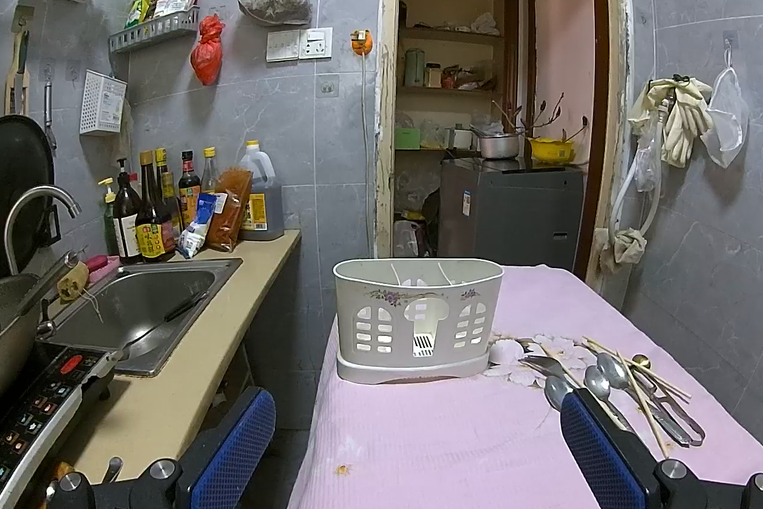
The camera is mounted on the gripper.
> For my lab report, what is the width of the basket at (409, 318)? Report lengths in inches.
6.9 inches
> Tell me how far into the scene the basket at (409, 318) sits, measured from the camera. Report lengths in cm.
38.8 centimetres
